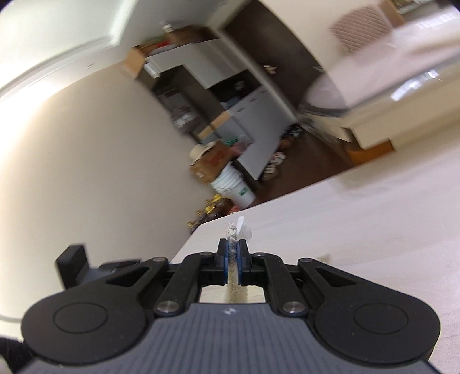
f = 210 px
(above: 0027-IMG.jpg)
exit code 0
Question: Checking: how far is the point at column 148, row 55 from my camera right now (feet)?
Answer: Approximately 6.5 feet

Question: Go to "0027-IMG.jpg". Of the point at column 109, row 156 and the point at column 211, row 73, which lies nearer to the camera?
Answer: The point at column 109, row 156

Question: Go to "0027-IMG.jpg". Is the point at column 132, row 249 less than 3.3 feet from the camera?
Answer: No

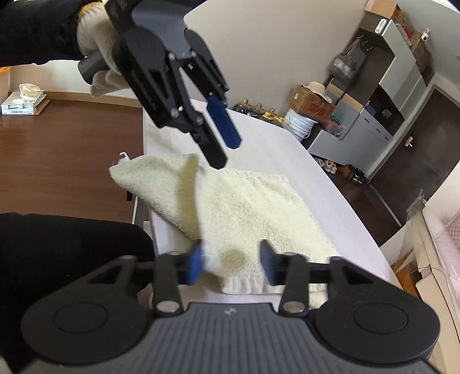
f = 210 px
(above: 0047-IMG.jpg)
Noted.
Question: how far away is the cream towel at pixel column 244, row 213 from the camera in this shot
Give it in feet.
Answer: Approximately 0.8 feet

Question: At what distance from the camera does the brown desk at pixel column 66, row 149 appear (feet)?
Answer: Approximately 3.2 feet

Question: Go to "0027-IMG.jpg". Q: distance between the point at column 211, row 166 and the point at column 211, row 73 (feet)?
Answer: Approximately 4.3 feet

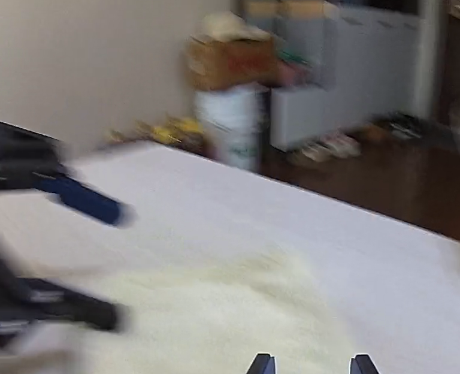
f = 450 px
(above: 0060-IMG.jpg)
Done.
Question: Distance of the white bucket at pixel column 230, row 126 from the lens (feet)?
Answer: Approximately 7.1 feet

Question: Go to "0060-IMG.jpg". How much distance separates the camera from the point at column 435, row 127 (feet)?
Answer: Approximately 10.4 feet

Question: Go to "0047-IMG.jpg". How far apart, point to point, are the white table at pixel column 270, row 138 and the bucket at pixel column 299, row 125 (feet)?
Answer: Approximately 5.5 feet

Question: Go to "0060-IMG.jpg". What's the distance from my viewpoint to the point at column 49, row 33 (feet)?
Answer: Approximately 5.6 feet

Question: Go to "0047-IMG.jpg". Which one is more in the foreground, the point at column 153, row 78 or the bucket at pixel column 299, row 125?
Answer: The point at column 153, row 78

